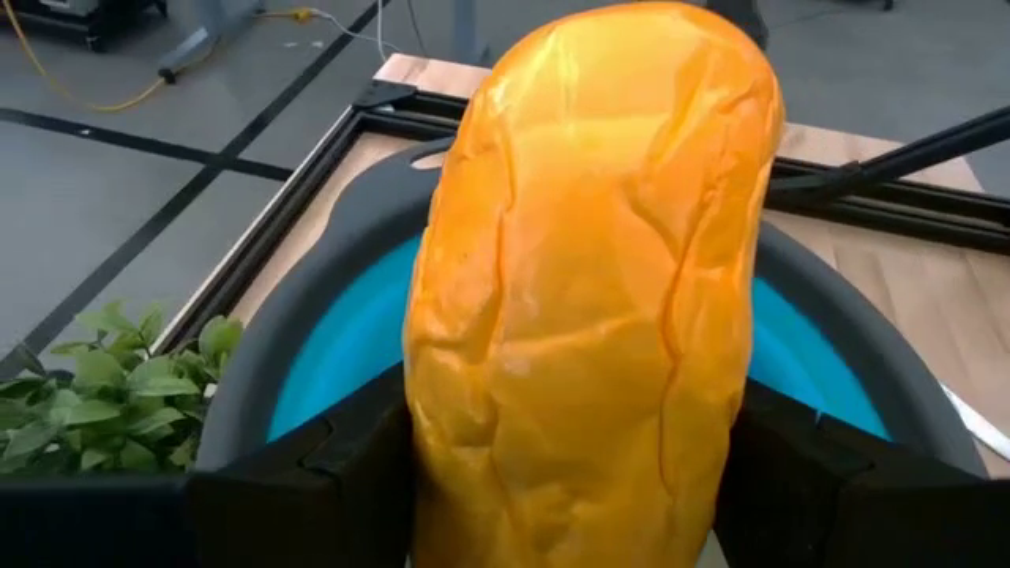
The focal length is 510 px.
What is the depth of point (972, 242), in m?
0.532
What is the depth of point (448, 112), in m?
0.624
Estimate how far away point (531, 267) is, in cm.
6.7
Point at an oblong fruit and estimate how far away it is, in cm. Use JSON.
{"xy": [592, 284], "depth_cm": 6.6}
